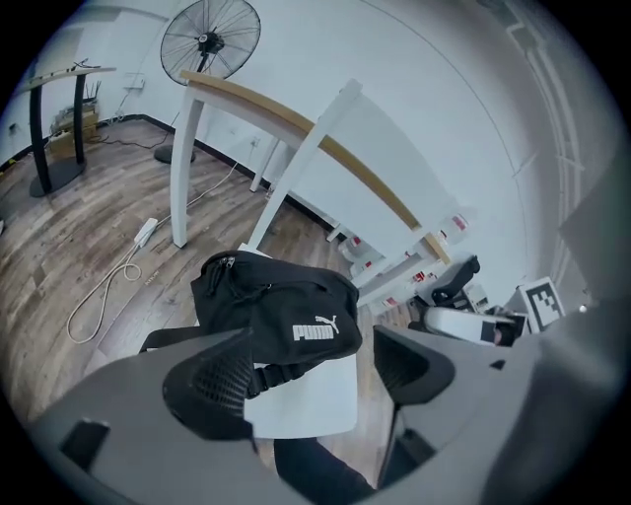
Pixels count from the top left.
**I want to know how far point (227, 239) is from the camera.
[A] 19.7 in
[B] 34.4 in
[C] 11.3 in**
[B]

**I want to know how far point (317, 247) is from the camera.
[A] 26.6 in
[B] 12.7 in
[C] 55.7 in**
[C]

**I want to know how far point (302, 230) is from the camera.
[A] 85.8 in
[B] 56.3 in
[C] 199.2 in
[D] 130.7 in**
[B]

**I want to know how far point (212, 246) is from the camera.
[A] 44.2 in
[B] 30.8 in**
[B]

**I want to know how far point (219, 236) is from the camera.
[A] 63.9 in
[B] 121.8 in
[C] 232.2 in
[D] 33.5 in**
[D]

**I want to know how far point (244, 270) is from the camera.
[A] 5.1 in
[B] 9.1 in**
[B]

